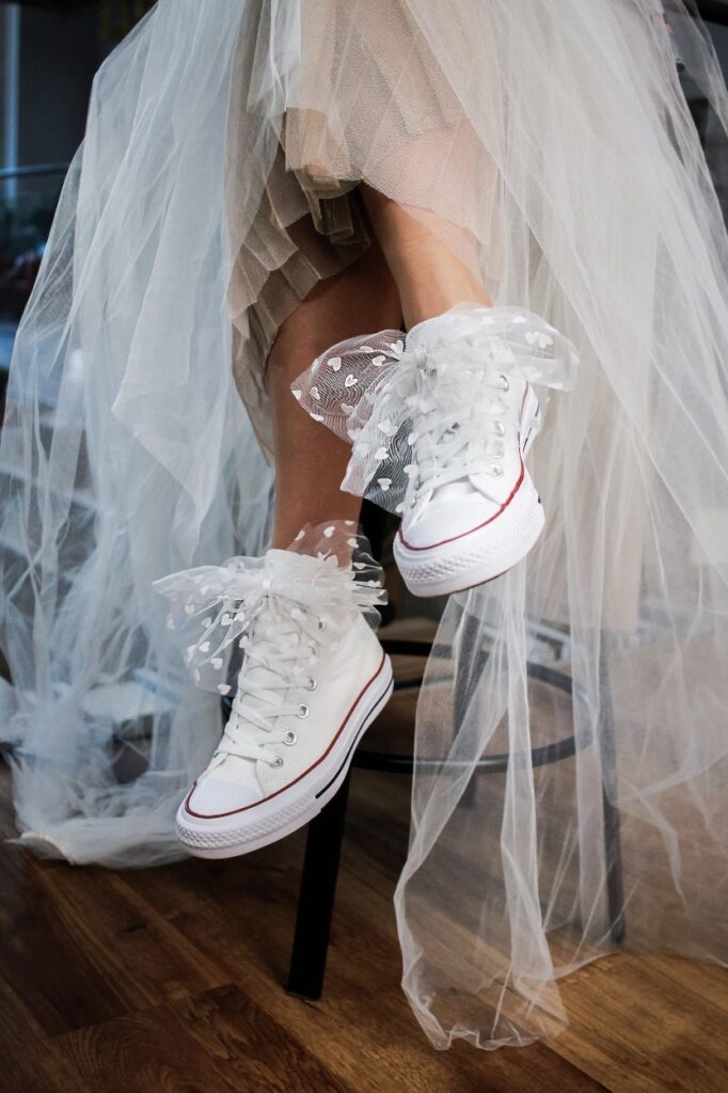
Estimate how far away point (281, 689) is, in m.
0.811
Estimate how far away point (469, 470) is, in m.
0.671
